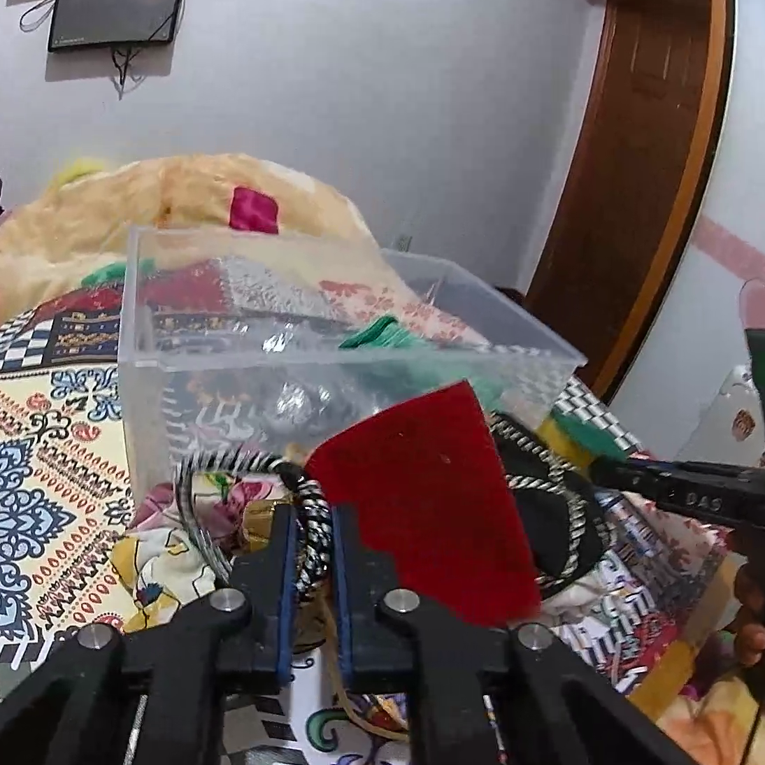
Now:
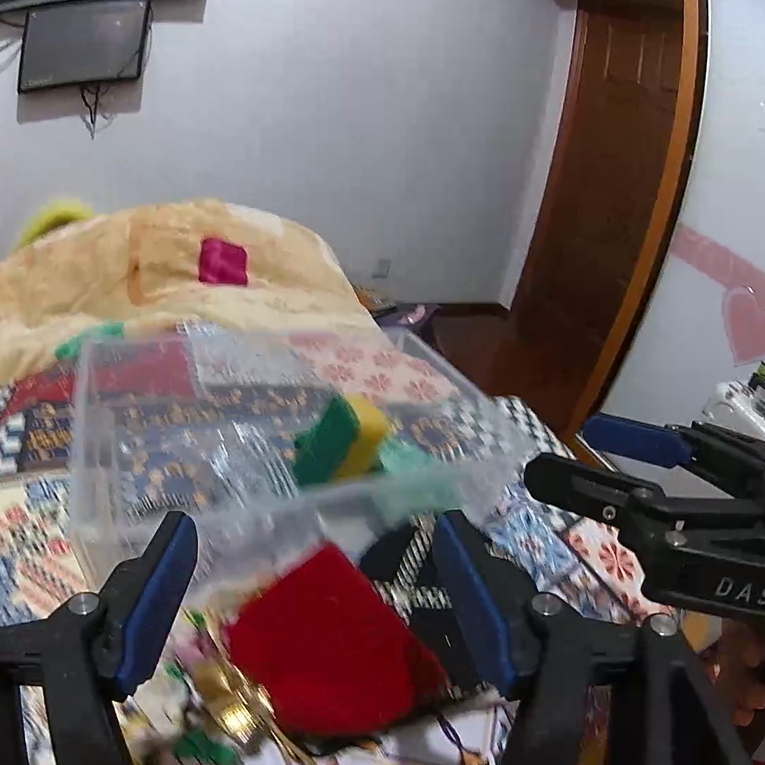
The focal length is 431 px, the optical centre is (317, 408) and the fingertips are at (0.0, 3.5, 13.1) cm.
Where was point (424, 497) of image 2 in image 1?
[481, 390]
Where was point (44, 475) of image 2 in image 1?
[73, 367]
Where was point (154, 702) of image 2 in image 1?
[184, 581]
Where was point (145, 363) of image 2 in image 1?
[180, 283]
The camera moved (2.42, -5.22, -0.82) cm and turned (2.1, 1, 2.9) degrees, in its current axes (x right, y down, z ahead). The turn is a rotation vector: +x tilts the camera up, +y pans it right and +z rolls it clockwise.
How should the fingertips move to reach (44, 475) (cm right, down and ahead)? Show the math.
Same point in image 1: (73, 367)
Lens distortion: too large to triangulate
Depth: about 23.7 cm
Right of the camera: about -17.8 cm
Down from the camera: about 4.4 cm
Offset = (right, down, depth) - fingertips = (-17.8, 4.4, 23.7) - (0.0, 3.5, 13.1) = (-17.8, 0.9, 10.6) cm
If I closed now, would that point be between the fingertips? no
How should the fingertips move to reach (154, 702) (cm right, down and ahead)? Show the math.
Same point in image 1: (184, 581)
Lens distortion: too large to triangulate
Depth: about 13.4 cm
Right of the camera: about -6.5 cm
Down from the camera: about 11.8 cm
Offset = (right, down, depth) - fingertips = (-6.5, 11.8, 13.4) - (0.0, 3.5, 13.1) = (-6.5, 8.3, 0.3) cm
If I closed now, would that point be between the fingertips? no
